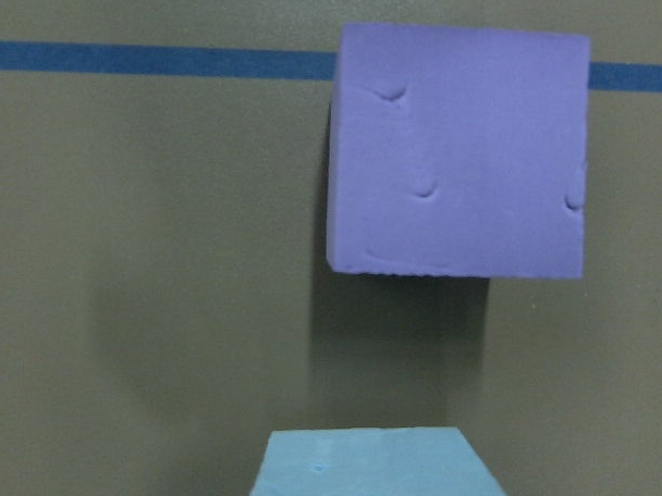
Input: Please tell me the depth of the purple block seen at (460, 148) as seen from the camera.
Output: about 0.122 metres
Input: Please compare the point at (152, 325) and the point at (317, 483) and say which is nearer to the camera.
Output: the point at (317, 483)
Input: From where this photo was taken, how far away is the point at (117, 416)?
Output: about 0.178 metres
Input: Estimate the distance from the camera to the point at (8, 1).
Output: about 0.172 metres
Input: How far off is the point at (110, 81) from whoever took this picture?
Output: about 0.175 metres
Input: The point at (597, 24) is how far from the camera?
Output: about 0.183 metres
Input: Checking: how far is the point at (462, 362) from my camera right now?
Output: about 0.184 metres
Input: From the point at (117, 416), how far is the purple block seen at (460, 148)?
Output: about 0.147 metres
